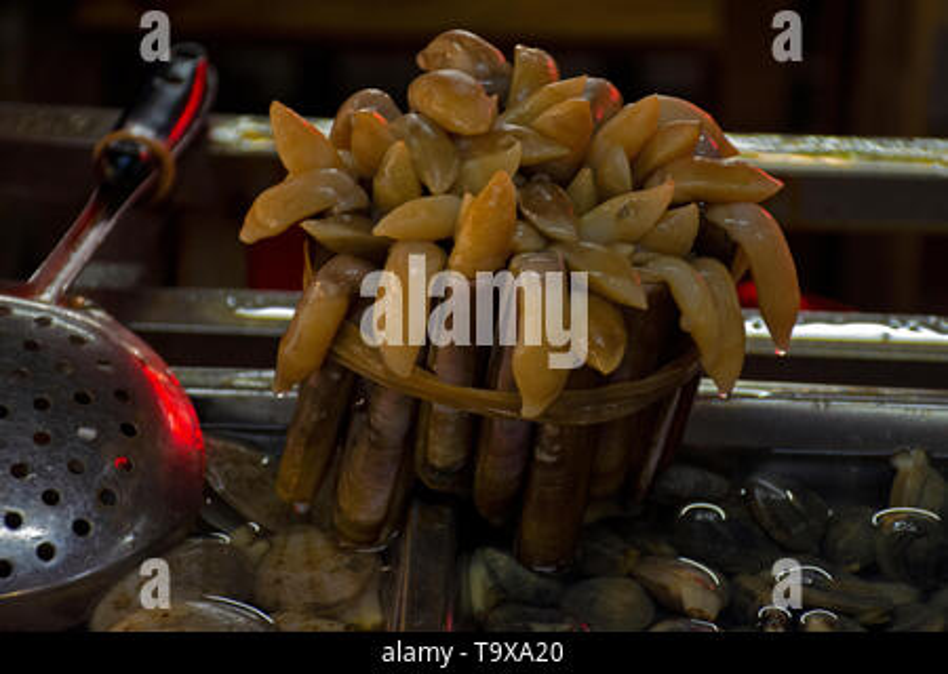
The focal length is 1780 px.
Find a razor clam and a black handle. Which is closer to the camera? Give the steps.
Razor clam: at (555, 496), depth ≈ 63.7 cm
Black handle: at (133, 163), depth ≈ 80.4 cm
Compare the depths: 63.7 < 80.4
Closer to the camera: razor clam
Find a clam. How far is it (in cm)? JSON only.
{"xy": [184, 580], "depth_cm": 62.3}
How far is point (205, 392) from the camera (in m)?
0.736
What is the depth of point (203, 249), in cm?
106.1
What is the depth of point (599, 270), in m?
0.586
